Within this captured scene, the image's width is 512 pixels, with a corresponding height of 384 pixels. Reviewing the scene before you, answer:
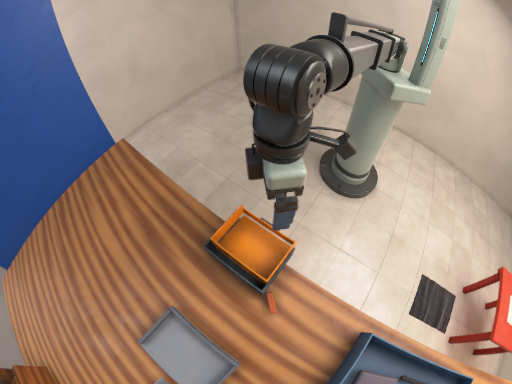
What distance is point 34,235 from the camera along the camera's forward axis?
1.441 feet

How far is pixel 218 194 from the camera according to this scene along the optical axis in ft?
4.558

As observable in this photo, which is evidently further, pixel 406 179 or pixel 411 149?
pixel 411 149

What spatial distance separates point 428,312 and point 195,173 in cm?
194.7

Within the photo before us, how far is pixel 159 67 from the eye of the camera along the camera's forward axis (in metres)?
1.672

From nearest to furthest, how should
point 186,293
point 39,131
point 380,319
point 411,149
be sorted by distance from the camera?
point 186,293
point 39,131
point 380,319
point 411,149

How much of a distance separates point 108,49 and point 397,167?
2.735 metres

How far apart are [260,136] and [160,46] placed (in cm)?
213.4

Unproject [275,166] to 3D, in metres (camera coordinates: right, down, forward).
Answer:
(0.023, -0.030, 0.241)

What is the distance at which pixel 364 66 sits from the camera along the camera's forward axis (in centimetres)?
29.6

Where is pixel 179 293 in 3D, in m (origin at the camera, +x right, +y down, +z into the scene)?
(-0.164, 0.218, 0.381)

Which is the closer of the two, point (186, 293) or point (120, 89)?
point (186, 293)

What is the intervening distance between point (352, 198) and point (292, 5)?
2017mm

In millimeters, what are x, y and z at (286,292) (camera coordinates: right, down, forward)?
(62, 205, 381)

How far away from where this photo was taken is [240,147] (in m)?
1.642

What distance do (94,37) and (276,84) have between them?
1.957 m

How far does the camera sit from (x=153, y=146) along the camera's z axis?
1712mm

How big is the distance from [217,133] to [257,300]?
160.8 cm

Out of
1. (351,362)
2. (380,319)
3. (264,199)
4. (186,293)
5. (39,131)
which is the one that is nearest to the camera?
(351,362)

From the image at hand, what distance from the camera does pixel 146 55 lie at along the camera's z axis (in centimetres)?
147.2

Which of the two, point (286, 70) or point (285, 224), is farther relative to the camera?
point (285, 224)

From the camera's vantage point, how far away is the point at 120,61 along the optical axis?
4.256 ft

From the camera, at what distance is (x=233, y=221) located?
439mm
